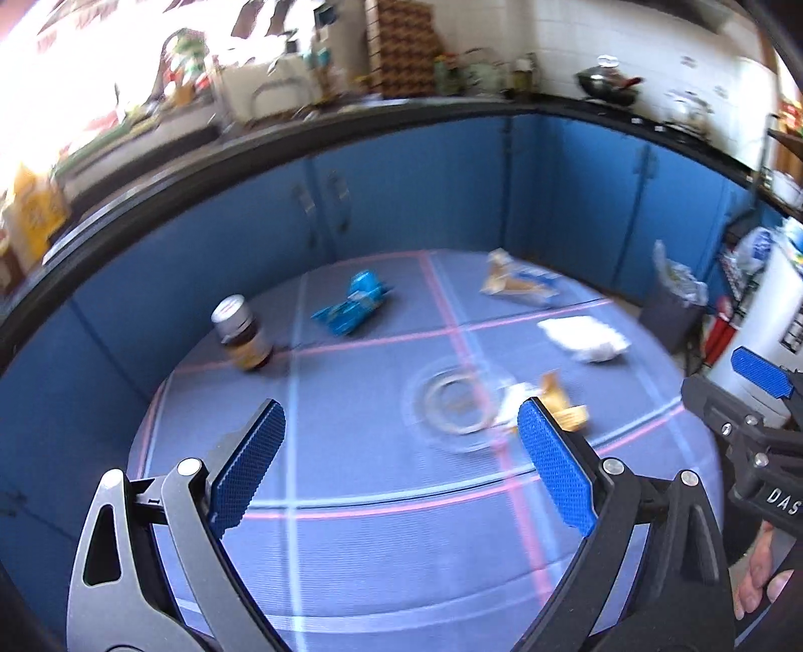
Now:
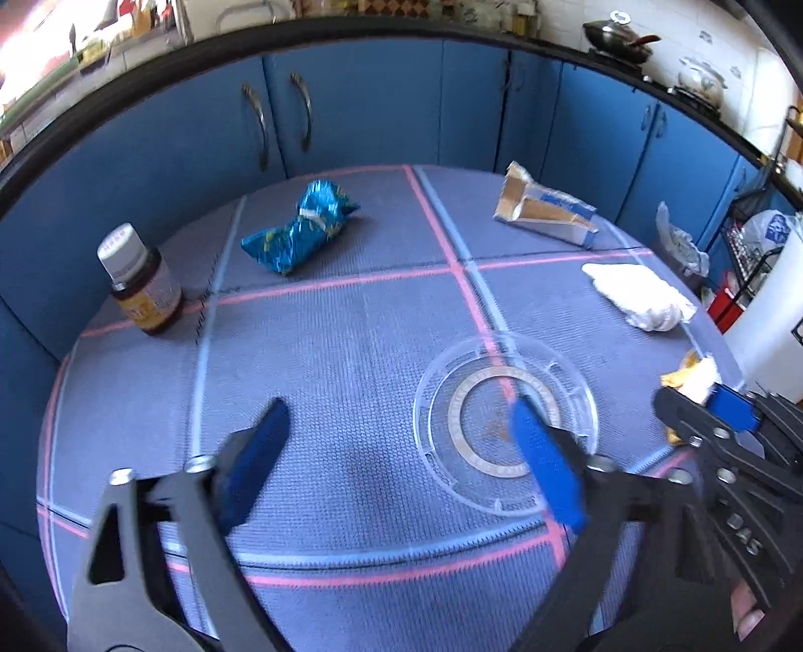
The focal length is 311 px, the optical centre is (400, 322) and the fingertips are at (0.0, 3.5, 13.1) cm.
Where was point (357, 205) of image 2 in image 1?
[391, 287]
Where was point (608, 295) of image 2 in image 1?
[556, 341]
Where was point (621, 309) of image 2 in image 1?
[566, 349]
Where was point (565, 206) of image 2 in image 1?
[534, 278]
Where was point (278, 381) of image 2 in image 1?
[343, 401]
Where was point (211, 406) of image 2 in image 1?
[299, 418]
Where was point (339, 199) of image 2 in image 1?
[379, 283]
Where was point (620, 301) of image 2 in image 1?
[564, 344]
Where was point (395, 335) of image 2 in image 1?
[415, 372]
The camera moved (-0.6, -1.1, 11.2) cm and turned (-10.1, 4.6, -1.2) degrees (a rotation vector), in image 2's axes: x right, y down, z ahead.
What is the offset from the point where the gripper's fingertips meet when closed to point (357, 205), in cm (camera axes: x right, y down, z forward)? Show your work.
Match in image 1: (391, 287)
Lens distortion: too large to triangulate
Estimated depth ~ 22.0 cm
Right of the camera ~ -3.2 cm
Down from the camera ~ -8.8 cm
Offset = (right, down, depth) - fingertips = (-3.2, -8.8, 22.0) - (0.0, 3.5, 13.1) = (-3.2, -12.3, 8.9) cm
Would the fingertips close on that exact spot? no
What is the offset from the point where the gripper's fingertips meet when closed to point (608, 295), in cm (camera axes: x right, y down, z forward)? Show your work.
Match in image 1: (556, 341)
Lens distortion: too large to triangulate
Estimated depth ~ 17.0 cm
Right of the camera ~ 13.6 cm
Down from the camera ~ -1.8 cm
Offset = (right, down, depth) - fingertips = (13.6, -1.8, 17.0) - (0.0, 3.5, 13.1) = (13.6, -5.3, 3.9) cm
Would the fingertips close on that exact spot? no
